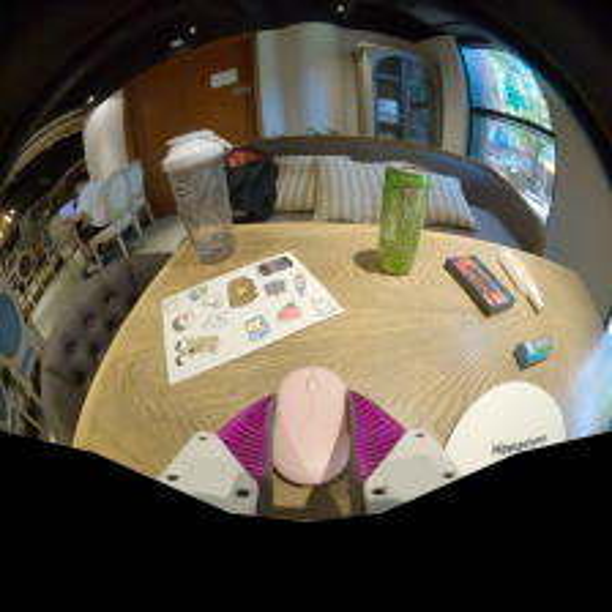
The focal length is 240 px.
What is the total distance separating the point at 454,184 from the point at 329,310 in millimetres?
1207

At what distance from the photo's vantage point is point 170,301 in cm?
31.0

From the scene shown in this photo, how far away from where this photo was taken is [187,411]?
19.5 centimetres

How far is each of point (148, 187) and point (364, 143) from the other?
293.4 centimetres

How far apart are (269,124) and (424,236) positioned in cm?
258.5

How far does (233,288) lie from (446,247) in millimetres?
368

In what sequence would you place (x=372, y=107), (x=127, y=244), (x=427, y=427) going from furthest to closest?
(x=127, y=244) > (x=372, y=107) > (x=427, y=427)

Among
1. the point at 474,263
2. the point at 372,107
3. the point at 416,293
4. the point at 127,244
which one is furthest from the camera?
the point at 127,244

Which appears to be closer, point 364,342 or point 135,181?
point 364,342

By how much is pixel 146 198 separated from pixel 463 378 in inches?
146.13

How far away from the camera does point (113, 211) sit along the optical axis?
1578 millimetres

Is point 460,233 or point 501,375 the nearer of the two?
point 501,375

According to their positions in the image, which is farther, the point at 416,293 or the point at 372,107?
the point at 372,107

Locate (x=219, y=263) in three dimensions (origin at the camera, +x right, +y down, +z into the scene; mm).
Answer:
(-141, -68, 368)

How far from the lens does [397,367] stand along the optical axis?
218 mm

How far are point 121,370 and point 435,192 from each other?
1246mm

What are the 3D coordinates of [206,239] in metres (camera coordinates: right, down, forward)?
(-0.153, -0.102, 0.334)

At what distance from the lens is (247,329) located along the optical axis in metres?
0.266

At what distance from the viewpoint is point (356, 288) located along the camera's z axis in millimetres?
304

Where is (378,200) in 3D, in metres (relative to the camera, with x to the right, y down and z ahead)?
(0.307, -0.447, 0.921)

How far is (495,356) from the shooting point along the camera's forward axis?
209mm

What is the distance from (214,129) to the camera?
208.4 centimetres

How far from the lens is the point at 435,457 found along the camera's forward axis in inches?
2.70
